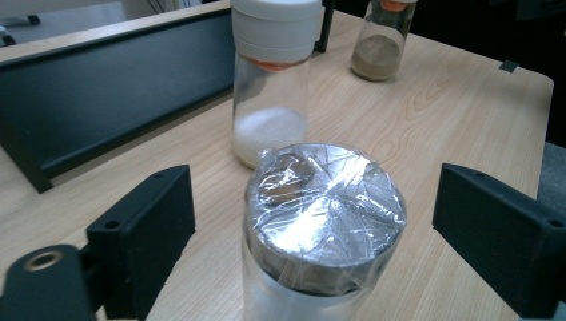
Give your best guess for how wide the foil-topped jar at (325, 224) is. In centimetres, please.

Something like 5.1 cm.

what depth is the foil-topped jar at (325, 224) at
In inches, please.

The camera is 3.5 in from the foil-topped jar at (325, 224).

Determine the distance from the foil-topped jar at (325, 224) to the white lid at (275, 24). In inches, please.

Somewhere around 4.8 in.

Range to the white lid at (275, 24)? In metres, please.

0.163 m or so.

